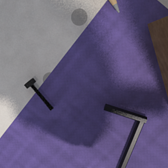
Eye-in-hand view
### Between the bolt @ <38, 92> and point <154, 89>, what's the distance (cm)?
Estimated: 7.0 centimetres.

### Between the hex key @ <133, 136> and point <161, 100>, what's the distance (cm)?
Estimated: 2.7 centimetres.

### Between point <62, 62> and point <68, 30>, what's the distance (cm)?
Estimated: 1.9 centimetres.

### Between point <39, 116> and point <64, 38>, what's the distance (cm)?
Estimated: 5.3 centimetres.

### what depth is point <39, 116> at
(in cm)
Estimated at 11.9 centimetres.

